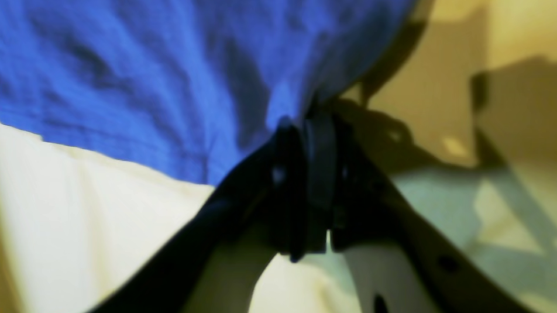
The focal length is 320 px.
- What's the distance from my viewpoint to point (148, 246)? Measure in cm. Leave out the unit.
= 23.0
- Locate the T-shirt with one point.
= (161, 49)
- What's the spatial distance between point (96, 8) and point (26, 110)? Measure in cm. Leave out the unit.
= 11.6
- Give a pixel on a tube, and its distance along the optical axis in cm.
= tube not found
